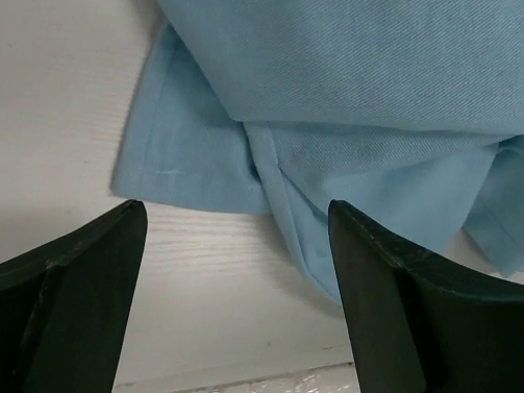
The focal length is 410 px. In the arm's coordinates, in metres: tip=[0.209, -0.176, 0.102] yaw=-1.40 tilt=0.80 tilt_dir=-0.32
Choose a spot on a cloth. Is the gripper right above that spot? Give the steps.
Cloth: at (379, 58)
Where the gripper would land: (171, 162)
Gap right in the picture ≈ 0.073 m
Gap up in the picture ≈ 0.054 m
Picture right, in the arm's axes = (cos(yaw), sin(yaw)) = (cos(-1.40), sin(-1.40)) = (0.170, -0.985)
Picture up, in the arm's axes = (-sin(yaw), cos(yaw)) = (0.985, 0.170)
Move = gap right · picture right + gap up · picture up = 0.073 · (0.170, -0.985) + 0.054 · (0.985, 0.170) = (0.066, -0.063) m
New position = tip + move = (0.209, -0.176) + (0.066, -0.063) = (0.275, -0.239) m
Distance to move = √(0.066² + (-0.063)²) = 0.091 m
Lined up (within 0.02 m)? 0.091 ≥ 0.02, so no
